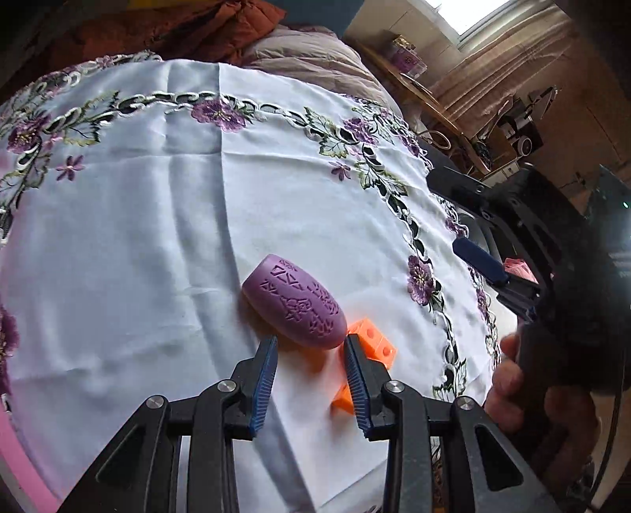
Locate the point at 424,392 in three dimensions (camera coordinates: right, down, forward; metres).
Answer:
(0.111, 0.114, 0.197)

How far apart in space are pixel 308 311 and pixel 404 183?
264mm

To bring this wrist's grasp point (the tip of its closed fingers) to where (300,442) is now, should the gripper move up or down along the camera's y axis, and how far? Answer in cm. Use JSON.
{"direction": "down", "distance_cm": 7.3}

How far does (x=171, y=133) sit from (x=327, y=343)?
0.209m

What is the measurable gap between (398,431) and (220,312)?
11.6 centimetres

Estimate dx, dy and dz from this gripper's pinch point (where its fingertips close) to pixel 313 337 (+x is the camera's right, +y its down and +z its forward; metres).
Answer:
(0.002, 0.002, 0.008)

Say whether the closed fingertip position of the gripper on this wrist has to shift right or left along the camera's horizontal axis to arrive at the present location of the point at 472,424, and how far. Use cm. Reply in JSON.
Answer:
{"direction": "right", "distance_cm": 5.1}

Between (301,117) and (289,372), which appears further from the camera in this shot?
(301,117)

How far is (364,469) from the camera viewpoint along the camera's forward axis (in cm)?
14.0

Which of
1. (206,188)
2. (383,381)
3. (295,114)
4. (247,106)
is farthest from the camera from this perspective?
(295,114)

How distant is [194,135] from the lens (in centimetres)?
16.8

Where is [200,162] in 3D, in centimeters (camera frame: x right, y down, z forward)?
(-8.7, -9.0, 16.4)

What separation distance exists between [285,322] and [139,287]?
90mm

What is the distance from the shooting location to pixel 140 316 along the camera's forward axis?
0.112 metres

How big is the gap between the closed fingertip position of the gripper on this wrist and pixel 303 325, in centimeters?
0.9

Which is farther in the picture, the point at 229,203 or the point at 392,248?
the point at 392,248

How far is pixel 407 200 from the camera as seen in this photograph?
0.305 meters

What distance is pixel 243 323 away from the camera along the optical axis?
143mm

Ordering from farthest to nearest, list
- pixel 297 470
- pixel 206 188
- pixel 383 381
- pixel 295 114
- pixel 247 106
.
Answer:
pixel 295 114
pixel 247 106
pixel 206 188
pixel 297 470
pixel 383 381

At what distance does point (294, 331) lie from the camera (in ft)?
0.449

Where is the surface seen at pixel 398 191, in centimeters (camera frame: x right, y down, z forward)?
(12.0, -11.3, 29.9)

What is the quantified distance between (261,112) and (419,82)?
1403 mm

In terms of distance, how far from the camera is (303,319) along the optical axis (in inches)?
5.41

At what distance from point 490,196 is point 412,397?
0.296ft

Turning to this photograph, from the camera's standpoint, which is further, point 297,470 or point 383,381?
point 297,470

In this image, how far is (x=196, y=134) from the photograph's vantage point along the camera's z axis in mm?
170

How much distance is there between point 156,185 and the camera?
0.139m
